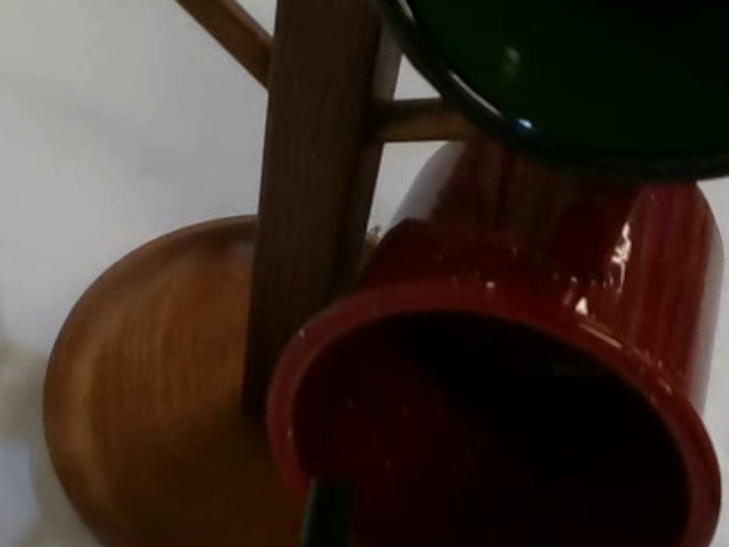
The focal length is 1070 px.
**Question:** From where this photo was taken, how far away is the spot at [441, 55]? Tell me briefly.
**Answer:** Roughly 17.4 cm from the viewpoint.

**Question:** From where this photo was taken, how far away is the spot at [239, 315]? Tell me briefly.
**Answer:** Roughly 36.4 cm from the viewpoint.

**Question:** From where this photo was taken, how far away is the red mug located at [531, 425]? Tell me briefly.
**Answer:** Roughly 28.8 cm from the viewpoint.

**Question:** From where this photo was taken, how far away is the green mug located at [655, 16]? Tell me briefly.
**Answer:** Roughly 20.3 cm from the viewpoint.

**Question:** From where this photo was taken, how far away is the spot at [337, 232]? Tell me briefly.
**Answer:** Roughly 26.1 cm from the viewpoint.

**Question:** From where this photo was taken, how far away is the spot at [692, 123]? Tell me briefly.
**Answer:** Roughly 17.8 cm from the viewpoint.

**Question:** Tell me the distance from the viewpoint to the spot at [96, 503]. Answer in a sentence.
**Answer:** The depth is 30.9 cm.

